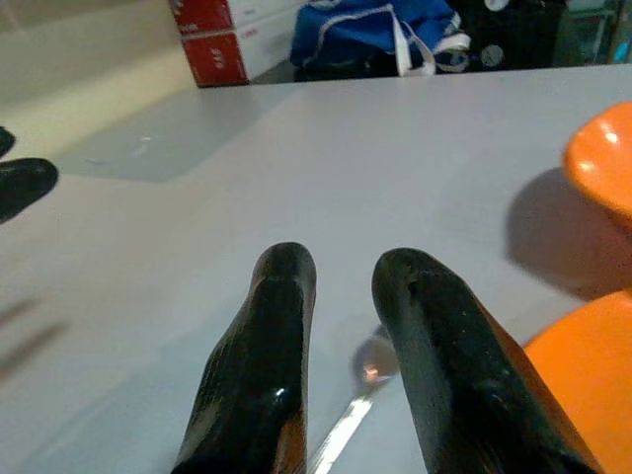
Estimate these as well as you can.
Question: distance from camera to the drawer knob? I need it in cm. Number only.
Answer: no drawer knob in this image

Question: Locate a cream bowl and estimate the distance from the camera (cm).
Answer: not in frame

